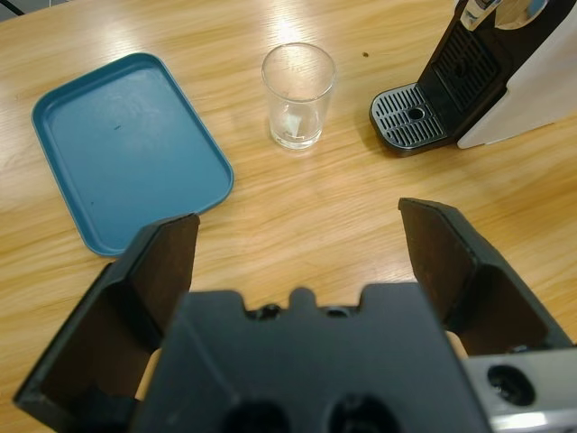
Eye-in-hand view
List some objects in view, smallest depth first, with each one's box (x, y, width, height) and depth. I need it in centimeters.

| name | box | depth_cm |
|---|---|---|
| black white coffee machine | [371, 0, 206, 155] | 23.1 |
| clear glass cup | [262, 42, 74, 108] | 30.2 |
| blue plastic tray | [32, 53, 202, 203] | 31.6 |

